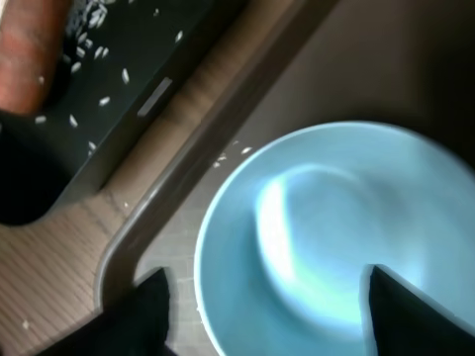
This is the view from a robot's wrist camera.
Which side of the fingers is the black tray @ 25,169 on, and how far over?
Left: 14.0 centimetres
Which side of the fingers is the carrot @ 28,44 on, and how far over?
Left: 11.7 centimetres
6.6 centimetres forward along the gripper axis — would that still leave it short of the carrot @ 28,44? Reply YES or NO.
YES
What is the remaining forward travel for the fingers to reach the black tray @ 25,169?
Roughly 10.0 centimetres
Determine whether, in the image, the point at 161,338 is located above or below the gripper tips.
Below
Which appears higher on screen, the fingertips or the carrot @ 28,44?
The carrot @ 28,44
